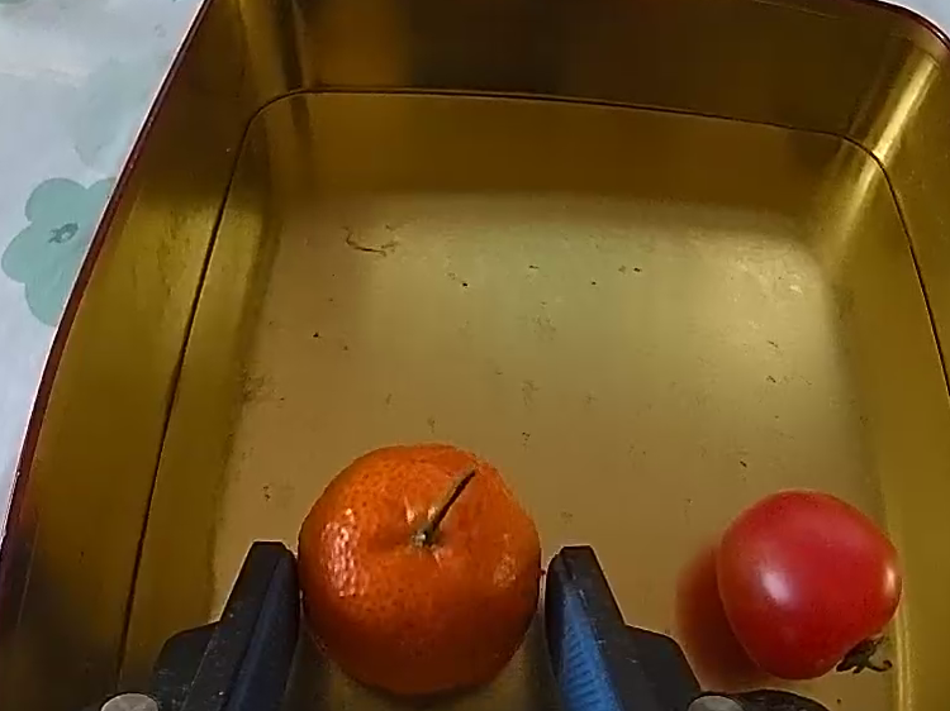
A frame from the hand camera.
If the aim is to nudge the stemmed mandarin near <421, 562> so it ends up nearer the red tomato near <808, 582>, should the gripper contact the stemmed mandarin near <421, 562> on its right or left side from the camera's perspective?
Left

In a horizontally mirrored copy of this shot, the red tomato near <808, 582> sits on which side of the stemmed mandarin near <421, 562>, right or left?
Left

